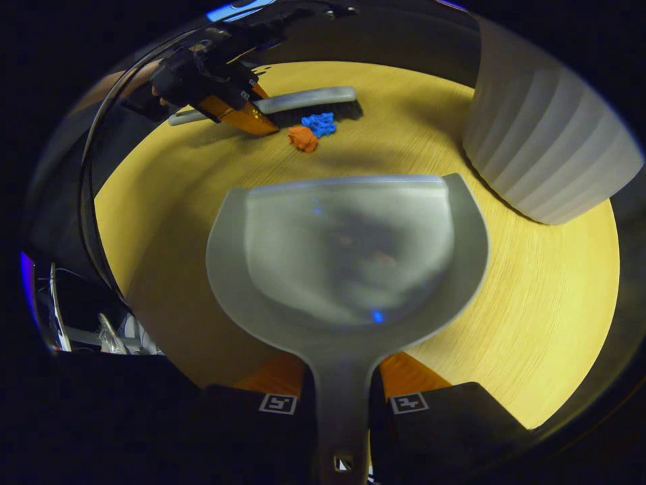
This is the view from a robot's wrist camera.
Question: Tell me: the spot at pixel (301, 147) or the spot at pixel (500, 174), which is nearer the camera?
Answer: It's the spot at pixel (500, 174).

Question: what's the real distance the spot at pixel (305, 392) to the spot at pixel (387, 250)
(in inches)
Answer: That's roughly 5.0 inches.

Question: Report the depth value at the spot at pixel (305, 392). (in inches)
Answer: Maybe 3.1 inches.

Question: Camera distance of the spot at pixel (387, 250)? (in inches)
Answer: Around 6.4 inches.

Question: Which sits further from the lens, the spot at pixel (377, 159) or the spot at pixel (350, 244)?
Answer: Farther: the spot at pixel (377, 159)

